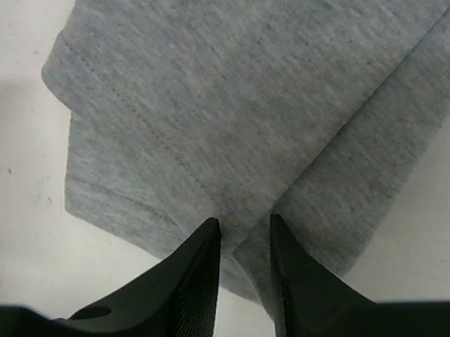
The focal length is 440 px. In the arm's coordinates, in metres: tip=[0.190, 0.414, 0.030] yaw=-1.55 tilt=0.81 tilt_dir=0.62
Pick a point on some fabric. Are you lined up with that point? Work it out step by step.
Fabric: at (262, 55)
Where the gripper would land if lowered straight down: (258, 218)
Offset right in the image ≈ 0.004 m
Offset up in the image ≈ 0.056 m
Image right, in the arm's axes = (cos(yaw), sin(yaw)) = (cos(-1.55), sin(-1.55)) = (0.021, -1.000)
Image up, in the arm's axes = (-sin(yaw), cos(yaw)) = (1.000, 0.021)
Move = offset right * image right + offset up * image up = 0.004 * (0.021, -1.000) + 0.056 * (1.000, 0.021) = (0.056, -0.003) m
Target = tip + move = (0.190, 0.414) + (0.056, -0.003) = (0.246, 0.411) m
Length of the move = sqrt(0.056^2 + (-0.003)^2) = 0.056 m
Lined up (within 0.02 m)? 0.056 >= 0.02, so no
